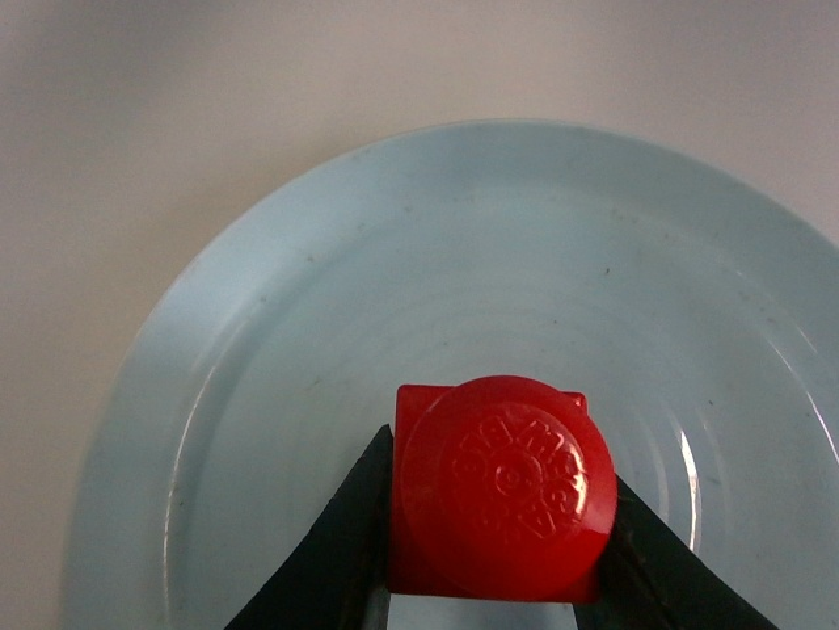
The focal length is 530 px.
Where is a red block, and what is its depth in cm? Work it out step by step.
Position in the image: (505, 492)
Endpoints: (498, 600), (510, 376)
Size in pixels = √((510 − 498)² + (600 − 376)²) = 224 px
Actual size ≈ 3.0 cm
Distance = focal length × actual size / size in pixels = 530 × 3.0 / 224 = 7.1 cm
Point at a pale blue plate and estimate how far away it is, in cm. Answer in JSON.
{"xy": [264, 341], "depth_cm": 14.3}
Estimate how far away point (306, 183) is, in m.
0.143
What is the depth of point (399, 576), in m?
0.075
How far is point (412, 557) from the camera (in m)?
0.074
